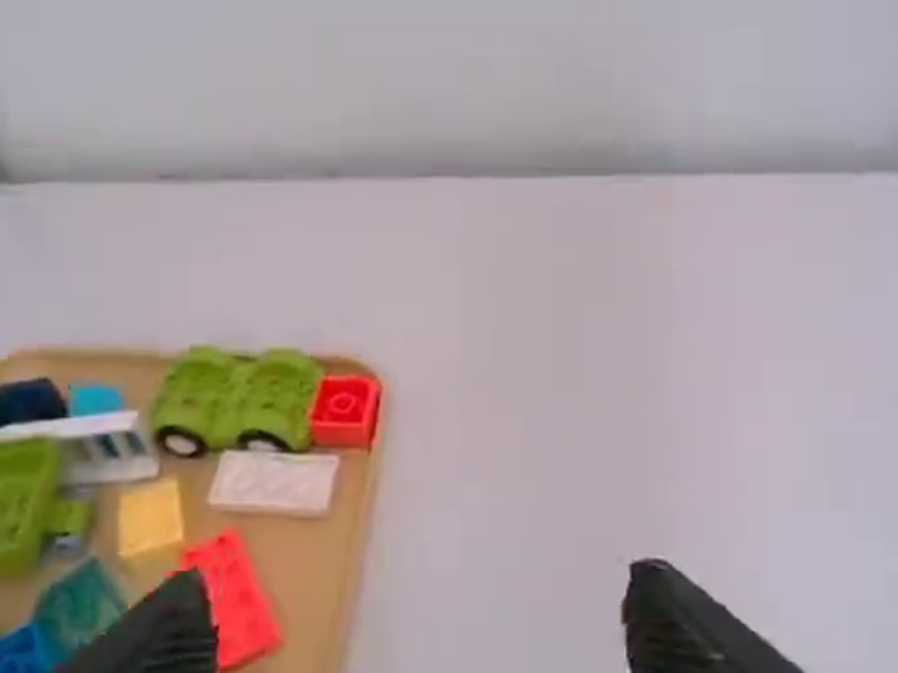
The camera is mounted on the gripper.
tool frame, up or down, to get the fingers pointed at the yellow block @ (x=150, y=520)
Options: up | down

down

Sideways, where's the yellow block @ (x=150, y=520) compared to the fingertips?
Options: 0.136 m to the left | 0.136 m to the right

0.136 m to the left

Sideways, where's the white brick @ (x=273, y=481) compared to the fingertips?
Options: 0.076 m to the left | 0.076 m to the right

0.076 m to the left

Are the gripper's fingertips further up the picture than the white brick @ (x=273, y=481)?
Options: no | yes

no

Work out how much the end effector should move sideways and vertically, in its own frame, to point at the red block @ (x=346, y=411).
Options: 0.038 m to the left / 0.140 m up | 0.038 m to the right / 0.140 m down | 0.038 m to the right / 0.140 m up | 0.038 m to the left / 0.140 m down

0.038 m to the left / 0.140 m down

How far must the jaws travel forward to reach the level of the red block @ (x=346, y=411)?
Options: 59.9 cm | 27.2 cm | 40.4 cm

27.2 cm

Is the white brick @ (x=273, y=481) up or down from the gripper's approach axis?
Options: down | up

down

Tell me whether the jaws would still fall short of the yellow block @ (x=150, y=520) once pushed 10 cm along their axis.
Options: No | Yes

Yes

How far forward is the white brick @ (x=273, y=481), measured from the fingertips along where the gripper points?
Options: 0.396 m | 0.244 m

0.244 m

